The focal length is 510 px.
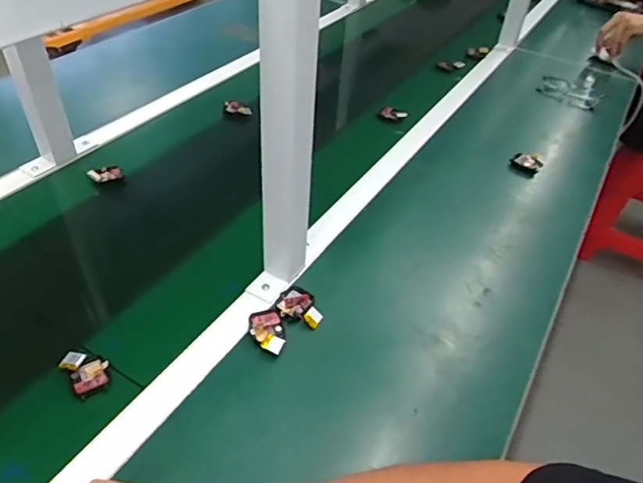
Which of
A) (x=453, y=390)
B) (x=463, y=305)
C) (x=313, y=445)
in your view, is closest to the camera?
(x=313, y=445)

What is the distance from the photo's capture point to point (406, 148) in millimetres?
1003

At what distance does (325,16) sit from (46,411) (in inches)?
46.63

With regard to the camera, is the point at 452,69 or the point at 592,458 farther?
the point at 592,458

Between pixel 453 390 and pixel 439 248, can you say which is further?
pixel 439 248

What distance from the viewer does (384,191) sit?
77.8cm

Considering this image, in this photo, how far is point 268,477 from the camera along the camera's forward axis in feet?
1.582

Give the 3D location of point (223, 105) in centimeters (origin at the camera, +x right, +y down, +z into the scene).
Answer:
(-18.1, -25.1, 95.0)

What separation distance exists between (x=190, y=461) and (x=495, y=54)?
0.998 metres

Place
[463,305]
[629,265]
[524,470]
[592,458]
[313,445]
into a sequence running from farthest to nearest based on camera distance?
[629,265], [592,458], [463,305], [313,445], [524,470]

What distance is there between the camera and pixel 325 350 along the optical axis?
1.860ft

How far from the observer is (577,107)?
978 millimetres

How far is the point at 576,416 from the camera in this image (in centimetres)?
139.5

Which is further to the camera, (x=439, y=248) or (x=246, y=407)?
(x=439, y=248)

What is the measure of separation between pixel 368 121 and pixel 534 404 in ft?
3.170

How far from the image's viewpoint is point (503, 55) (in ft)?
3.620

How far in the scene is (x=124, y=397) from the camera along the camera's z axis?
0.524 m

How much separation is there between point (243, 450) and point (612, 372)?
1.233 meters

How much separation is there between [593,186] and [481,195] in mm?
229

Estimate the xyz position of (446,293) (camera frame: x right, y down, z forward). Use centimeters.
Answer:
(15.7, 6.5, 64.4)

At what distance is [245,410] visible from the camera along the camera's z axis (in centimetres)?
51.9

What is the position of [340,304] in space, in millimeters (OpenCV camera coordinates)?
(23, 75, 609)

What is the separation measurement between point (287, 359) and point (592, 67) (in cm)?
94.8
